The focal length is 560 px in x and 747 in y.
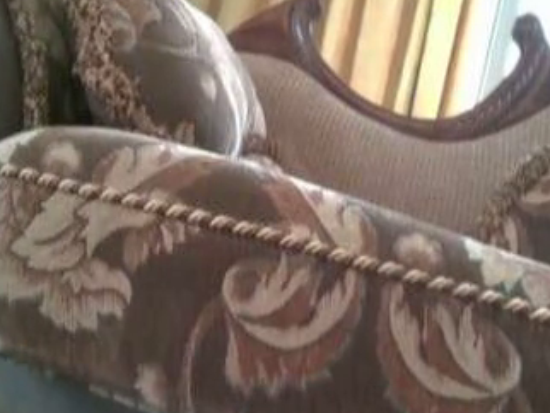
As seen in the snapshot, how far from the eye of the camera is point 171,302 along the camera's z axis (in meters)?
0.548

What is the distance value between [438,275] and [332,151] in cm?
91.9

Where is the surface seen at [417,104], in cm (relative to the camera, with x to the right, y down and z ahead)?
(51.9, -27.2, 204.9)

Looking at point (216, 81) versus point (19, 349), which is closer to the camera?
point (19, 349)

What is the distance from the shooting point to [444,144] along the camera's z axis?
1.464 m

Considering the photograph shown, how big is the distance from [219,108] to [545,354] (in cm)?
52.6

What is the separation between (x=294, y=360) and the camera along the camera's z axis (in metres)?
0.520

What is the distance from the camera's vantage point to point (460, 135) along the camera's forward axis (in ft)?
4.848

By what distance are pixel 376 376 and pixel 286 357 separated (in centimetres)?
8.6

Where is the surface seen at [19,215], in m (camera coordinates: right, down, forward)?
(-0.268, 0.008, 0.588)

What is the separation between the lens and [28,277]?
0.573m

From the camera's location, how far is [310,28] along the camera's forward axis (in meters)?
1.609

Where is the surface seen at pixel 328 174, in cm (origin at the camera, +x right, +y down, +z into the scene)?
(13.5, -5.6, 140.8)

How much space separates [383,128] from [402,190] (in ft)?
0.487

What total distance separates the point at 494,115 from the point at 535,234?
1.595 ft

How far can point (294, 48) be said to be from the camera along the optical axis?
5.144 feet

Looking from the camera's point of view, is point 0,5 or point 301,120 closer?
point 0,5

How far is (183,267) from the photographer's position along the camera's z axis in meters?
0.554

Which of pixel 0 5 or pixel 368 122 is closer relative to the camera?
pixel 0 5

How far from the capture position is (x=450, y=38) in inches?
80.53

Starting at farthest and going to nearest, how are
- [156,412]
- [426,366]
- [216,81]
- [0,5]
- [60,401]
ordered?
[216,81], [0,5], [60,401], [156,412], [426,366]

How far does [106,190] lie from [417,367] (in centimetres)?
34.0

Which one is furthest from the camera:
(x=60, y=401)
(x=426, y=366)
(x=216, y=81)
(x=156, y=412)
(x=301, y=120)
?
(x=301, y=120)
